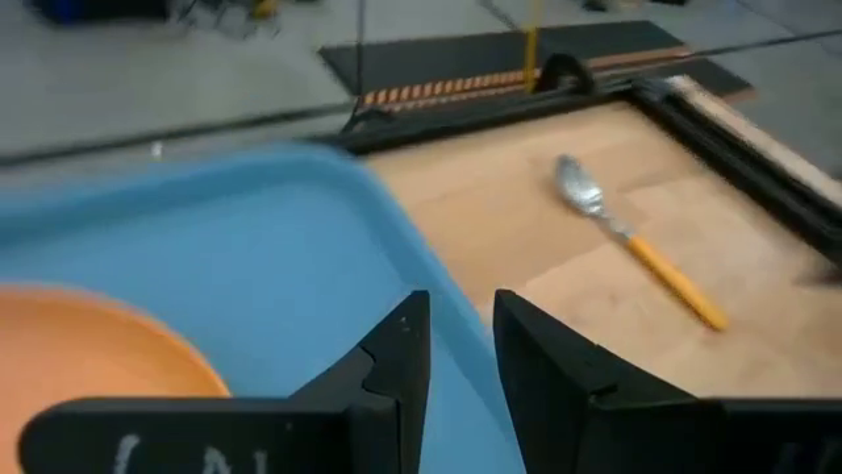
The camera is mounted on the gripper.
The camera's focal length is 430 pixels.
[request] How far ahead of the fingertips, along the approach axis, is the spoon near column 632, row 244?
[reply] About 9.6 inches.
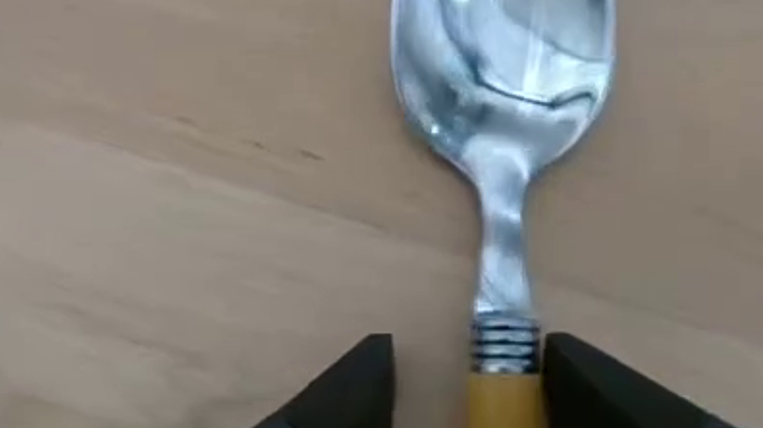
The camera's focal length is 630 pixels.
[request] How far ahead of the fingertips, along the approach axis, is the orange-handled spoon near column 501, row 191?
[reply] About 0.4 inches.
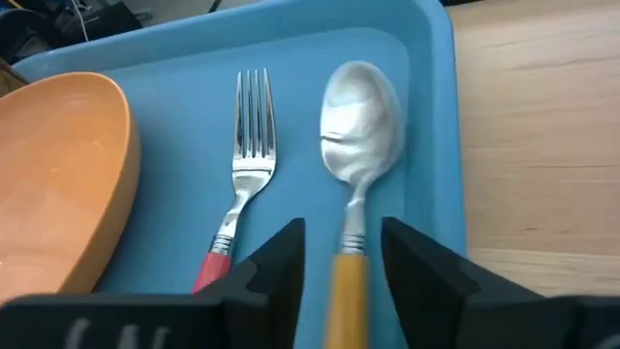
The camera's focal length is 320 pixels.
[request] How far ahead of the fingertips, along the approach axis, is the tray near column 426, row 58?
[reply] About 2.9 inches.
